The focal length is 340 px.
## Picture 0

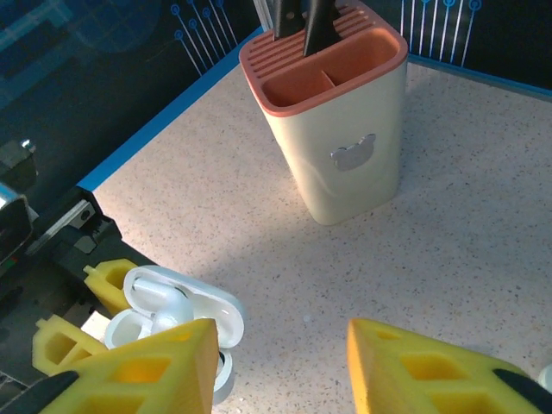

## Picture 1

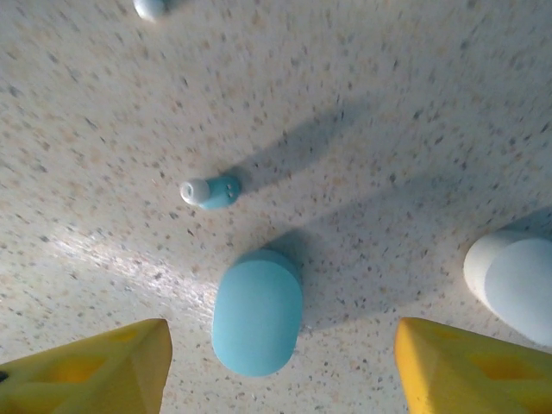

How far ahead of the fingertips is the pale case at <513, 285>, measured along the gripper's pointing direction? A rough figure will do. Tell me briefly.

5 cm.

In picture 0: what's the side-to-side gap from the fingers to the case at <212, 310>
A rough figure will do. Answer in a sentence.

It comes to 3 cm left.

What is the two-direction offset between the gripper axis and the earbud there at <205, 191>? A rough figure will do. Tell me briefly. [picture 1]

Just 3 cm left and 1 cm up.

